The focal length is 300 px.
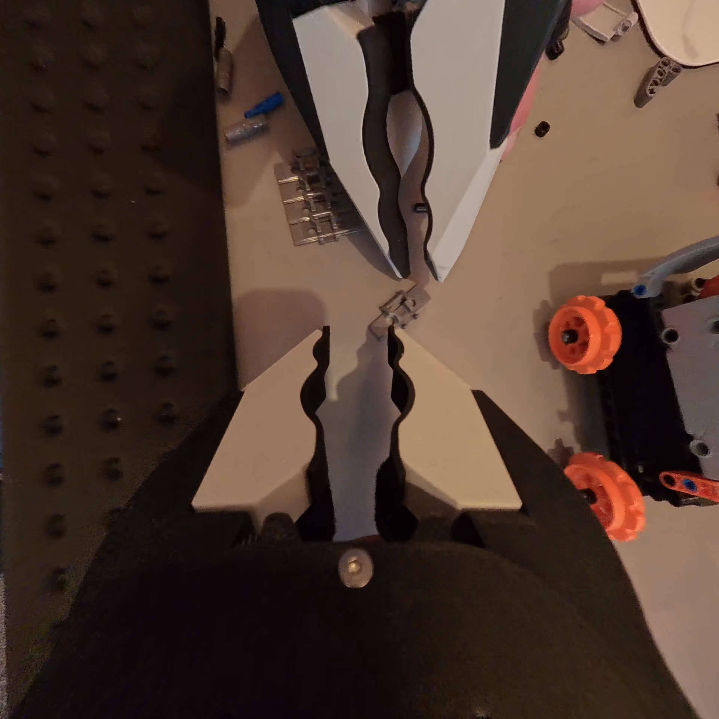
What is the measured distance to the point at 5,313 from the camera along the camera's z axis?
0.134m

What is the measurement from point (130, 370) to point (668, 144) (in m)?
0.343

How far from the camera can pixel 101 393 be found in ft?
0.441

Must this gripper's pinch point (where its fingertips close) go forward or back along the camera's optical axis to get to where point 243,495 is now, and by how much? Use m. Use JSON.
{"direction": "back", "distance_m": 0.088}

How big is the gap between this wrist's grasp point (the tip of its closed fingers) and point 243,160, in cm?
11.9

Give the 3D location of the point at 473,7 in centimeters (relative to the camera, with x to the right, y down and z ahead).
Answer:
(2.9, -8.8, 7.6)

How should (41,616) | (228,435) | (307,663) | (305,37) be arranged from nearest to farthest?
(307,663)
(228,435)
(305,37)
(41,616)

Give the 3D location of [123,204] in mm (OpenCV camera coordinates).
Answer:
(-111, -73, 142)

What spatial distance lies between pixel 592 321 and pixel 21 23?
309 millimetres

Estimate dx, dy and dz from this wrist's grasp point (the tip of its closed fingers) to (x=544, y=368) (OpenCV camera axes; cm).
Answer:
(10.8, 2.0, 2.4)

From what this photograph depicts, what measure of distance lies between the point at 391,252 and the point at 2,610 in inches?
10.15

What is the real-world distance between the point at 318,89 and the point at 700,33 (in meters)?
0.287

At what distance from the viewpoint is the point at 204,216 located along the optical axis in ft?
0.497

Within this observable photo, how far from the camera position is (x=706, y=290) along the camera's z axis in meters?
0.133

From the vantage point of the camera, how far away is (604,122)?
19.4 cm

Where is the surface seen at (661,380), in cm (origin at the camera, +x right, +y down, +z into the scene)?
(14.4, 1.0, 14.4)

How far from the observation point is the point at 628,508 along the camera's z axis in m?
0.134

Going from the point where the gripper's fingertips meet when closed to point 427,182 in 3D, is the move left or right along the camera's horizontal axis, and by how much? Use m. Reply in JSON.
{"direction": "right", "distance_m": 0.025}

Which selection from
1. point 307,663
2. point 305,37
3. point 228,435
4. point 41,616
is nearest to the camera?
point 307,663

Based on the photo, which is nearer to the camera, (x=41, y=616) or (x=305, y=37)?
(x=305, y=37)

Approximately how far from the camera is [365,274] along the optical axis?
172 millimetres

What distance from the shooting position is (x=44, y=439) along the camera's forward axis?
0.430 feet

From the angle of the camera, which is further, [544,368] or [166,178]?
[544,368]

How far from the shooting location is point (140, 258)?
141 millimetres

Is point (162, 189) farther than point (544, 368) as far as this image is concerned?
No

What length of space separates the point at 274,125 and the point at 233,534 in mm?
207

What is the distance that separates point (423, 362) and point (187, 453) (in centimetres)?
7.6
